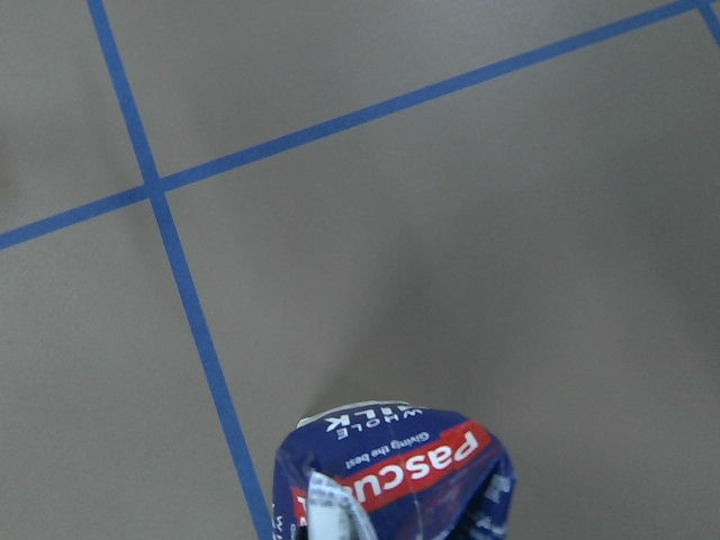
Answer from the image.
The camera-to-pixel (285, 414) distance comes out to 31.9cm.
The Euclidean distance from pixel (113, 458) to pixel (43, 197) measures 17.1cm.
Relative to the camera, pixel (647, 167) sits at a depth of 35.6cm.
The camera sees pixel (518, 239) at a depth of 34.4cm.
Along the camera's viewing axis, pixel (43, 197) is 33.7cm out.
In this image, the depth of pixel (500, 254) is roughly 34.2cm.
